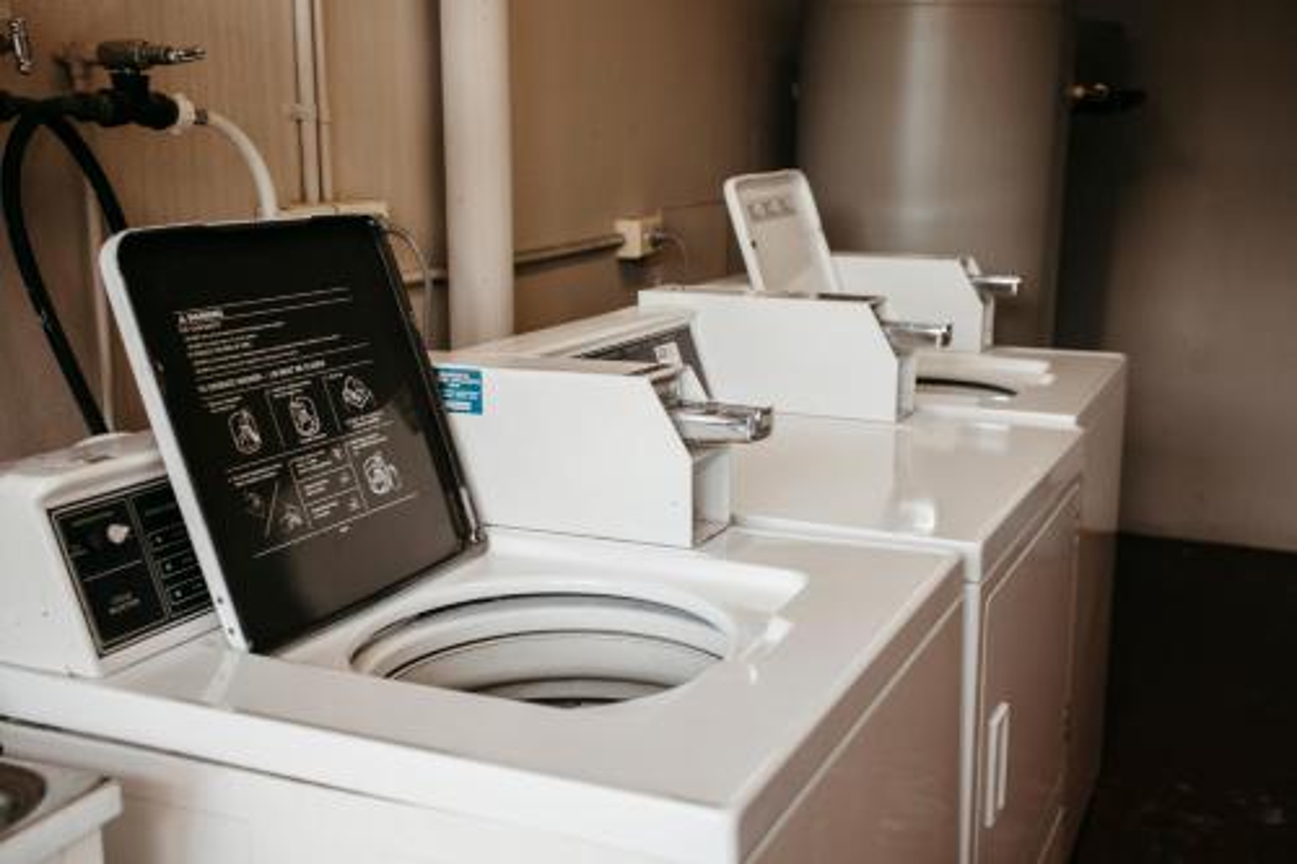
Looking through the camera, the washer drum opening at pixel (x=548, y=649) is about 2.36 metres away.
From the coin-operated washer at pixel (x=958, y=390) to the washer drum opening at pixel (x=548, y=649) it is 1.18 metres.
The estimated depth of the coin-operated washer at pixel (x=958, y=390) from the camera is 3.34 metres.
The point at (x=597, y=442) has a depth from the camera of 2.35 metres.
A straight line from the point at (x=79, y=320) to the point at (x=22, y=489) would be 0.48 metres long.
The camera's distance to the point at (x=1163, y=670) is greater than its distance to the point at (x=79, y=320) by 1.73 metres.
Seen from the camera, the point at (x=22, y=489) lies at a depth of 1.96 metres.
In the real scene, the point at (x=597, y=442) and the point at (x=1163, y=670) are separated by 2.11 metres, point to point.
